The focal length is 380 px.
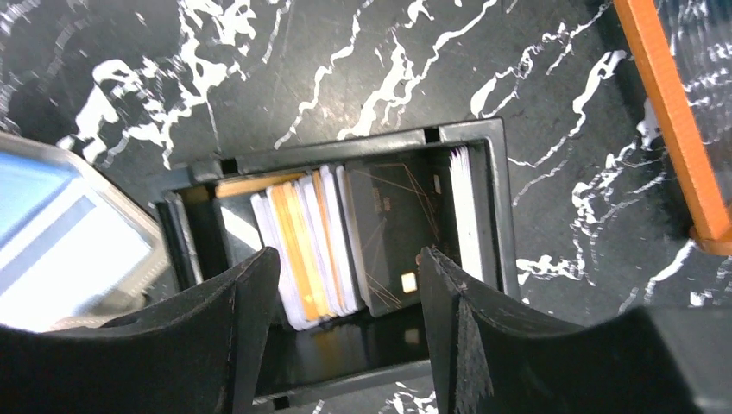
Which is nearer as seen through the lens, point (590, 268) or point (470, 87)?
point (470, 87)

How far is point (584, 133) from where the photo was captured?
0.846 ft

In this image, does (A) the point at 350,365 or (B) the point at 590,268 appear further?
(B) the point at 590,268

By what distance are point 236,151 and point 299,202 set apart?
54mm

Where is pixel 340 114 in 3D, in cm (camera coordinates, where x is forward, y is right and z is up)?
(23.7, -1.7, 6.1)

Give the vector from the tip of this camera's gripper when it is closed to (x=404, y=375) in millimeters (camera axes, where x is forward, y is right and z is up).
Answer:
(34, 26, -63)

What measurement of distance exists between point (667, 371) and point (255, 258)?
0.115m

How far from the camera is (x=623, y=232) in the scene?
27.2 centimetres

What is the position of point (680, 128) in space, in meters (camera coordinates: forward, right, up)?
(0.239, 0.203, 0.053)

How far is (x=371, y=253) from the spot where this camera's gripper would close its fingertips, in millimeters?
75

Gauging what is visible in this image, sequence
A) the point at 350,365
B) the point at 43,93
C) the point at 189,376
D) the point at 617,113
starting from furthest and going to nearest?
the point at 617,113
the point at 43,93
the point at 350,365
the point at 189,376

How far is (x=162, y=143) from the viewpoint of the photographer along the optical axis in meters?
0.227

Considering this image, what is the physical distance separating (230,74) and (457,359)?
0.685ft

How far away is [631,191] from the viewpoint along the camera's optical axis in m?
0.268

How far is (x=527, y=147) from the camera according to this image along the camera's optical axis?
0.835 ft

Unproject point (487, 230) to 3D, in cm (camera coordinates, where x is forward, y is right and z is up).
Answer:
(18.5, 6.0, -1.0)

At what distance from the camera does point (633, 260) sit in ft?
0.907

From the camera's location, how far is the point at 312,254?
22.5 centimetres

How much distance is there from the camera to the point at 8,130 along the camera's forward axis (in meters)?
0.216

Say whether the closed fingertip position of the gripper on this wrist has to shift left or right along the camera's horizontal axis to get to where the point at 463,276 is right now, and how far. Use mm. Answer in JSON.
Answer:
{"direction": "right", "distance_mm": 36}

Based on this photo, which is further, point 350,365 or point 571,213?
point 571,213

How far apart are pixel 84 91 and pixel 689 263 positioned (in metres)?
0.432

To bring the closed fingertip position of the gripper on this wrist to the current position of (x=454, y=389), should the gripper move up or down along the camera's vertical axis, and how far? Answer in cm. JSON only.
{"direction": "down", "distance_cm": 2.8}

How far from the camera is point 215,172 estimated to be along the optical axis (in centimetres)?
15.7

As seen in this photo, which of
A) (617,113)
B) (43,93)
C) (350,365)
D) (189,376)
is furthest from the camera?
(617,113)

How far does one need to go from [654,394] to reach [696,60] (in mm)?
324

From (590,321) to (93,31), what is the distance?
1.252 feet
